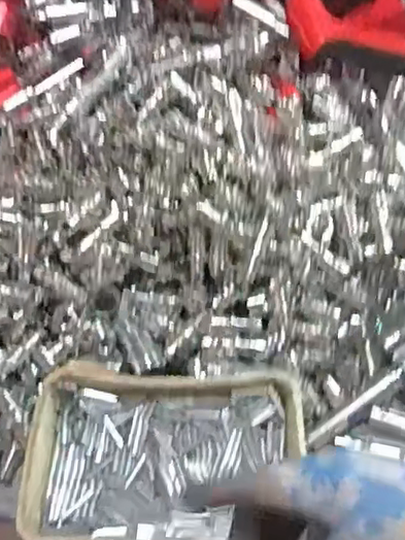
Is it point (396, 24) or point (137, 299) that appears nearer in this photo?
point (137, 299)

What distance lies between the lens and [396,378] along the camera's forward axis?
1.729ft

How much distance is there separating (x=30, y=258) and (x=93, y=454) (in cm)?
16.5

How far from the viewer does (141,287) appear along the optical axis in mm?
569

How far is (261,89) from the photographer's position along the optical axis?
0.58 metres

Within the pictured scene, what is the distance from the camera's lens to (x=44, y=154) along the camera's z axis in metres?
0.57

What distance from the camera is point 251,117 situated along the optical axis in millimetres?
571

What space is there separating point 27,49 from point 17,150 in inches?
5.07

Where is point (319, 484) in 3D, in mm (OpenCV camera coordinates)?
(60, 110, 335)

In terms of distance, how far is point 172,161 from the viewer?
21.19 inches

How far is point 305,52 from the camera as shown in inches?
24.76

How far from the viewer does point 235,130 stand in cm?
57.1

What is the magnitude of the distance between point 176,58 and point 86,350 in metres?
0.27

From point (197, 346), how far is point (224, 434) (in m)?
0.07

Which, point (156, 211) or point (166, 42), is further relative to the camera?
point (166, 42)

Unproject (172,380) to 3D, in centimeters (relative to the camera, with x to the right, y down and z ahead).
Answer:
(-2.4, 9.0, 53.3)

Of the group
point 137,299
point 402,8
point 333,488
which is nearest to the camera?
point 333,488

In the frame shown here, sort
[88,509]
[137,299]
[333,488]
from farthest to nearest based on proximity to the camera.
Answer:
[137,299]
[88,509]
[333,488]

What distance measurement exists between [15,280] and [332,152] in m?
0.29

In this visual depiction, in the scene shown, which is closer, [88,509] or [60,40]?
[88,509]

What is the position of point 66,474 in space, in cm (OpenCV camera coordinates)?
(-10.4, 15.6, 50.0)

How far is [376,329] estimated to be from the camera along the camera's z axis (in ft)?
1.84

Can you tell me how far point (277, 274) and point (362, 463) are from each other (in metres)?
0.23
